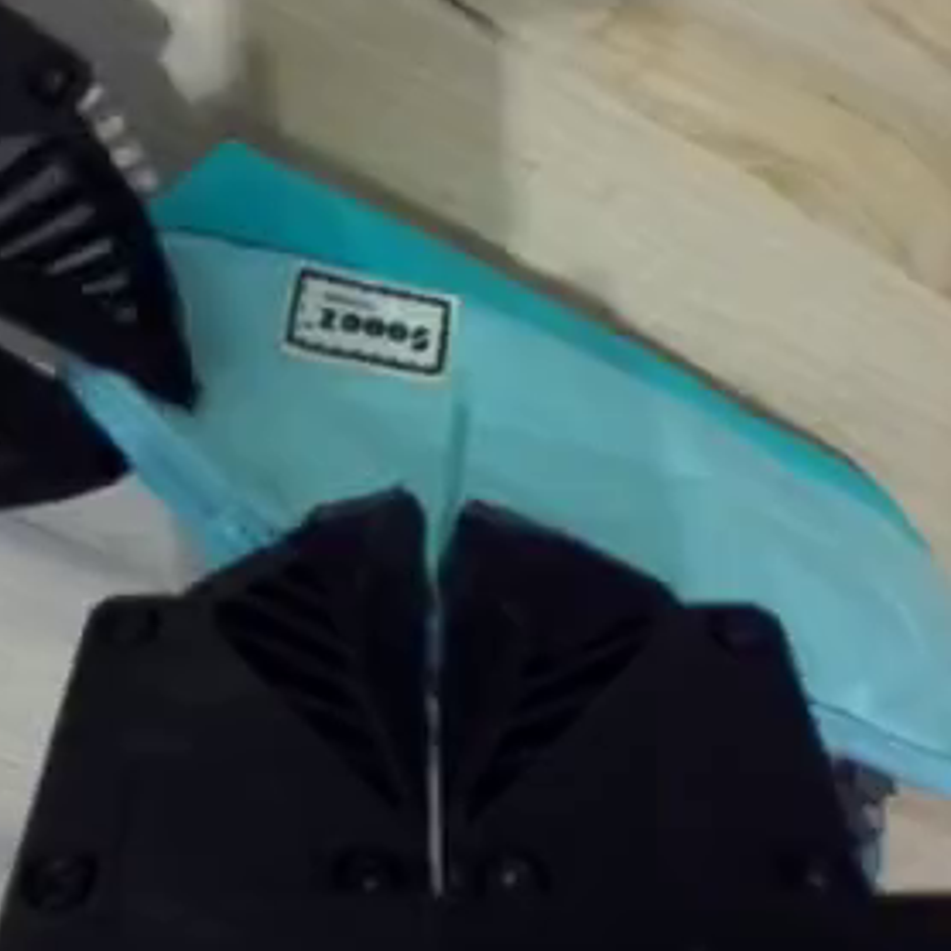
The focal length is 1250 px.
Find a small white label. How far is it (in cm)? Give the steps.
Location: (367, 323)
Edge pixels: (292, 308), (450, 338)
Size in pixels = √((450 - 292)² + (338 - 308)²) = 161 px
Actual size ≈ 3.2 cm
Depth = focal length × actual size / size in pixels = 1250 × 3.2 / 161 = 24.8 cm
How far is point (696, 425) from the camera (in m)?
0.240
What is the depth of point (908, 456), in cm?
33.8
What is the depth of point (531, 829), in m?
0.131
